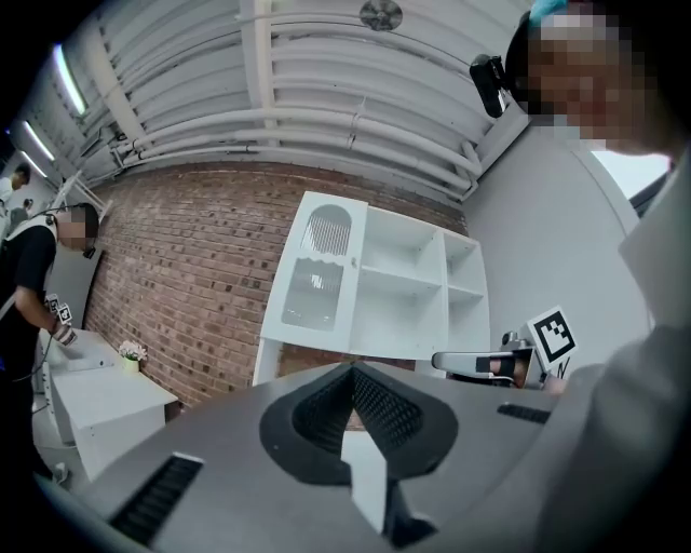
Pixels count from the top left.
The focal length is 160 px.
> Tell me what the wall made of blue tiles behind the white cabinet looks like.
The wall is reddish-brown brick, not blue tiles.
> From the camera's point of view, which is nearer: the spot at pixel (206, 337) or the door seen at (319, 269)? Tell me briefly.
The door seen at (319, 269) is the nearer one.
> Which is the closer of the two, the spot at pixel (430, 239) or the spot at pixel (461, 147)? Tell me briefly.
The closer one is the spot at pixel (430, 239).
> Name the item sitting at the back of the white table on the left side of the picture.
It is a small bunch of pale flowers in a yellowish pot.
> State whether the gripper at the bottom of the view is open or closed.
The gripper looks closed, with its jaws meeting at the tip.
